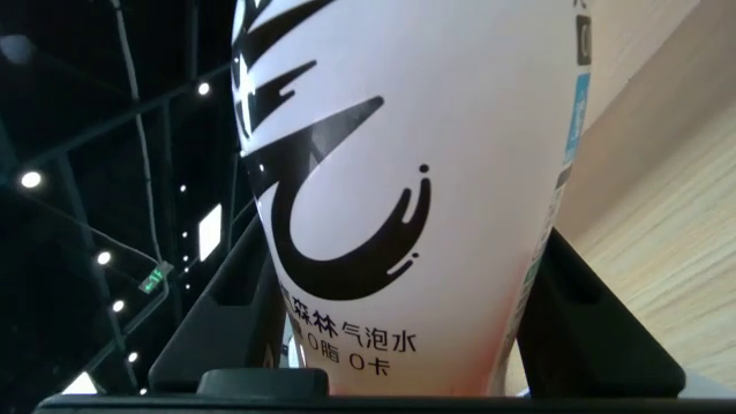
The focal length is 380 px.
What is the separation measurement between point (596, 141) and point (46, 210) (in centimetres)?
344.5

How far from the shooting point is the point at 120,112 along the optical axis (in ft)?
9.571

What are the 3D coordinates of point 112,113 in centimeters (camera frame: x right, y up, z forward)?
(-195.1, 71.5, 286.4)

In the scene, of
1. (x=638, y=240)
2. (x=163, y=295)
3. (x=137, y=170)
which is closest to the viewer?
(x=638, y=240)

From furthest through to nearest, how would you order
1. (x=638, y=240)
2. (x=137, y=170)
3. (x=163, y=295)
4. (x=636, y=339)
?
1. (x=163, y=295)
2. (x=137, y=170)
3. (x=638, y=240)
4. (x=636, y=339)

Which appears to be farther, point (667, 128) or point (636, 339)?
point (667, 128)

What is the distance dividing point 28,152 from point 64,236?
71.7cm

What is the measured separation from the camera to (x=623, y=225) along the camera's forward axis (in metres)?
0.273

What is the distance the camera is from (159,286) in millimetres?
3899

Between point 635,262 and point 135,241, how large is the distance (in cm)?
396.9

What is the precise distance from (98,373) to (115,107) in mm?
2521

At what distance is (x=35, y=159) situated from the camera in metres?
2.518

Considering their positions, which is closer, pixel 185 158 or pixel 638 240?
pixel 638 240

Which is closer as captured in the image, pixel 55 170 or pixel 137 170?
pixel 55 170

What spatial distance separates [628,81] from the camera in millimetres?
334

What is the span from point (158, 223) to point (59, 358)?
1343 millimetres

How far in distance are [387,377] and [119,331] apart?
4426mm

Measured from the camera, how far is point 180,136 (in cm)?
350.7

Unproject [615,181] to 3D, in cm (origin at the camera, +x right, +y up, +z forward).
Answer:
(20.2, 2.1, 30.8)

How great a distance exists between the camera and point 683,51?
0.929 feet

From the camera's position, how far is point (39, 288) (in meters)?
2.846

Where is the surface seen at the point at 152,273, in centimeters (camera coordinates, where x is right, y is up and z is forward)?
(-215.1, -67.0, 376.3)

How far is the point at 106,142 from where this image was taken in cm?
290.8
